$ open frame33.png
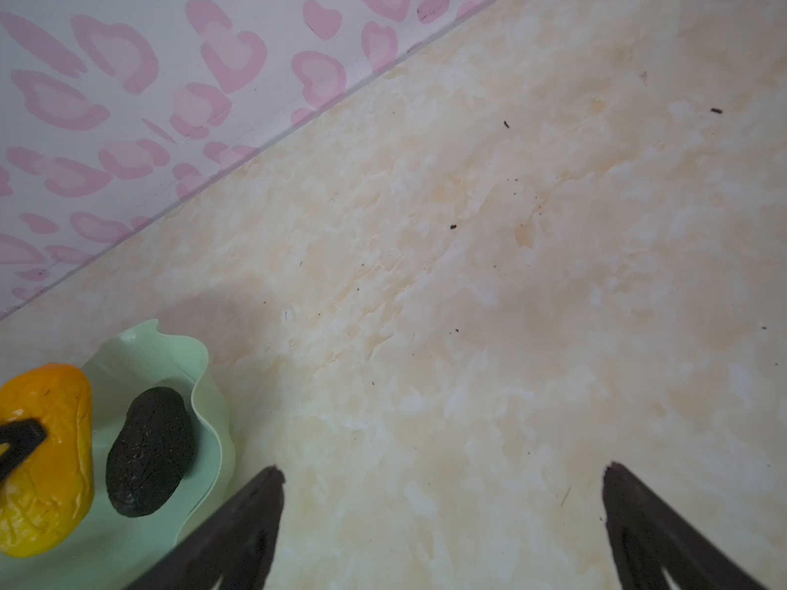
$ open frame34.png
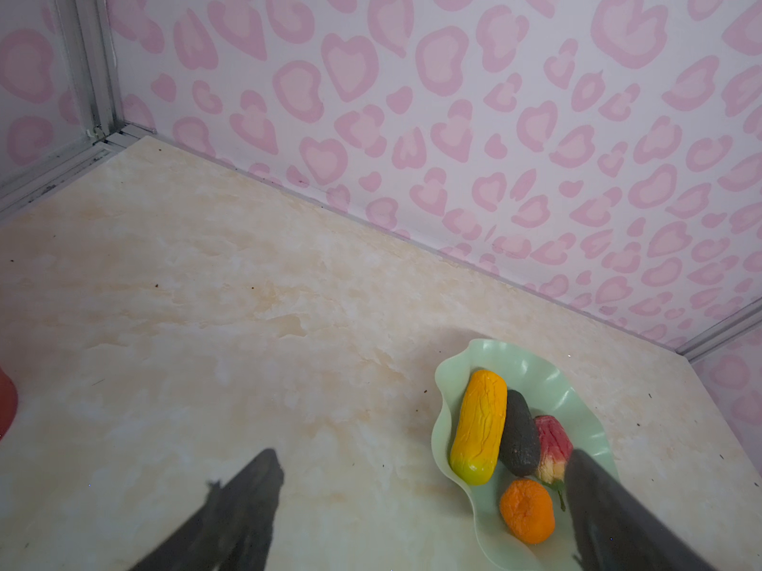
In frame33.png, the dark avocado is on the left.
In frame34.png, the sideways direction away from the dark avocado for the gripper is left.
